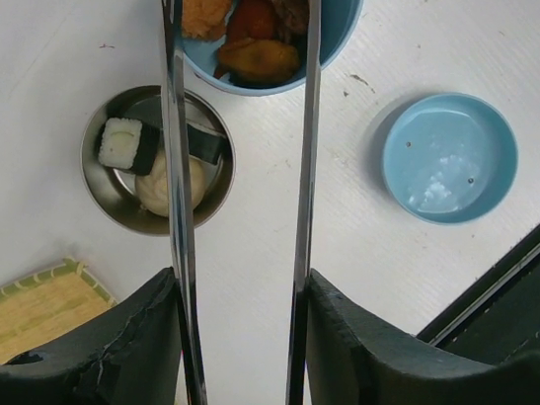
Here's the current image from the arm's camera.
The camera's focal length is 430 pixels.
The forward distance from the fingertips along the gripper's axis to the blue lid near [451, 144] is 21.9 centimetres.
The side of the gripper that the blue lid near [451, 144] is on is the right.
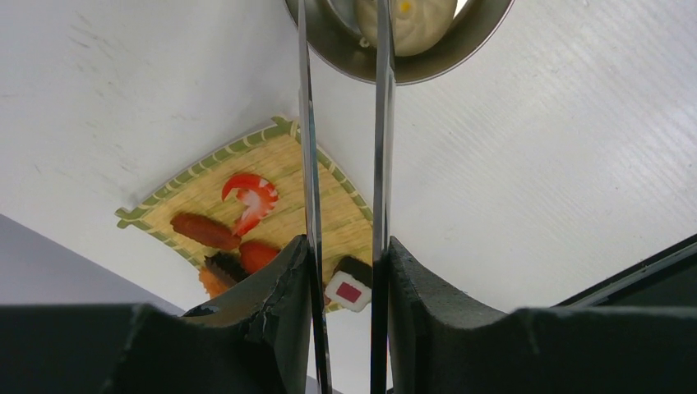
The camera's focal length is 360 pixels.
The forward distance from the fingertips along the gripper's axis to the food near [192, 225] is 11.4 centimetres.
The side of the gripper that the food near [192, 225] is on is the left.
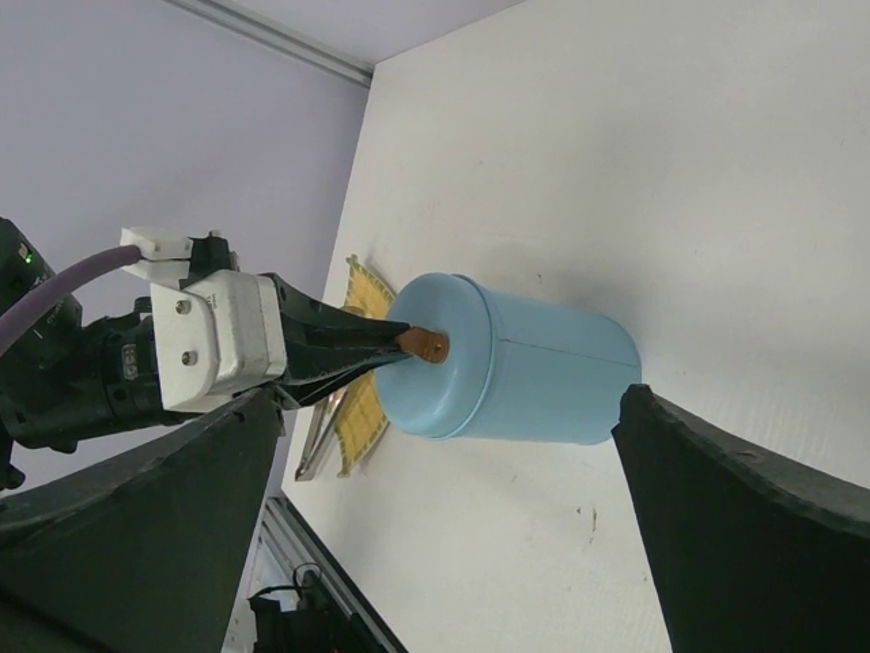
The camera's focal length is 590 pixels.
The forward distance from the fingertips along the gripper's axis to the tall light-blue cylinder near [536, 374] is 13.1 centimetres.
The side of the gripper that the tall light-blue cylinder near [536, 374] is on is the right.
